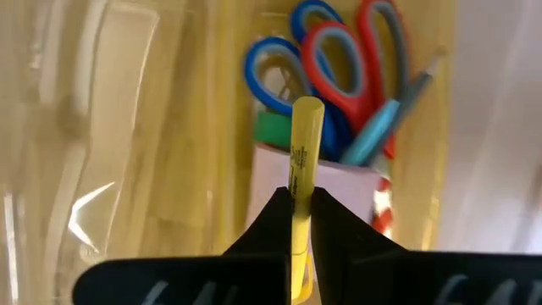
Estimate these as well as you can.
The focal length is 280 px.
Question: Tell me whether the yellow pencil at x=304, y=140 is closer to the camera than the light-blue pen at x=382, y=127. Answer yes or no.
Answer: Yes.

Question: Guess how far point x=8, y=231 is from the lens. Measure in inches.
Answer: It's 7.7 in away.

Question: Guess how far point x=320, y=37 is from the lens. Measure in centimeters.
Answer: Maybe 15.8 cm.

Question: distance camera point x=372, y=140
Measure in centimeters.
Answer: That's 16.3 cm.

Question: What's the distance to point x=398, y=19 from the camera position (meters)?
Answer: Roughly 0.172 m.

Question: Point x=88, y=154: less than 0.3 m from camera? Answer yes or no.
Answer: Yes.

